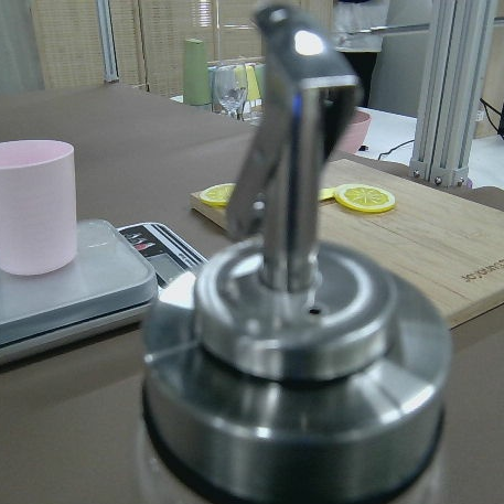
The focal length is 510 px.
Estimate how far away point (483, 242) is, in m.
0.453
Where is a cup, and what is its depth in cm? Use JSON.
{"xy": [20, 182], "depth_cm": 32.4}
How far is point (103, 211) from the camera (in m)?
0.590
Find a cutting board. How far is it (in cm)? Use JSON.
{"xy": [473, 256], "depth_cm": 43.0}
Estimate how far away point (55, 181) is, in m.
0.341
